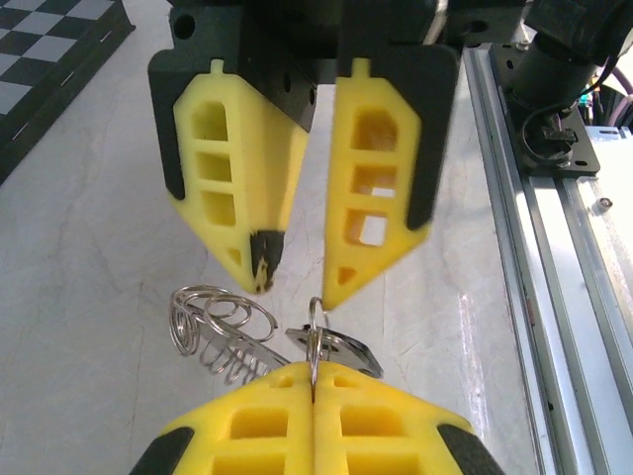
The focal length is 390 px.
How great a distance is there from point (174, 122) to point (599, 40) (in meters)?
0.34

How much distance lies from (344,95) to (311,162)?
0.931ft

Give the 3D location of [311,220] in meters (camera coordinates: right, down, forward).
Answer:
(0.000, -0.016, 0.330)

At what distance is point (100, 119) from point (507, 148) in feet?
1.35

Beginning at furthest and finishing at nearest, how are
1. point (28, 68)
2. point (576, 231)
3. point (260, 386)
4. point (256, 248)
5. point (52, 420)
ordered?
point (28, 68) → point (576, 231) → point (52, 420) → point (256, 248) → point (260, 386)

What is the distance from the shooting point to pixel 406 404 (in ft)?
0.23

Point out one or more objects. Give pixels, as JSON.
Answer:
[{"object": "silvery keyring", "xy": [223, 332]}]

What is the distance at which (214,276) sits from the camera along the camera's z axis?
0.992 ft

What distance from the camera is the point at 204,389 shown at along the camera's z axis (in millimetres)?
257

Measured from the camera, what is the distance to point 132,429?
0.24 meters

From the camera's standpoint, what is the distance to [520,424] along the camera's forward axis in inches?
9.62

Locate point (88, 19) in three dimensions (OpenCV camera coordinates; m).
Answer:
(-0.248, -0.244, 0.428)

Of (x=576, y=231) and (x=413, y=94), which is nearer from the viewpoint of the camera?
(x=413, y=94)

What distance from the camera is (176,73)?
0.314 feet

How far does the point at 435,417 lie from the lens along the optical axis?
0.07 meters

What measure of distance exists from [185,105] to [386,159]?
5.2cm

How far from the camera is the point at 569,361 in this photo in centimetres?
26.5

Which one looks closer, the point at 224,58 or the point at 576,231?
the point at 224,58
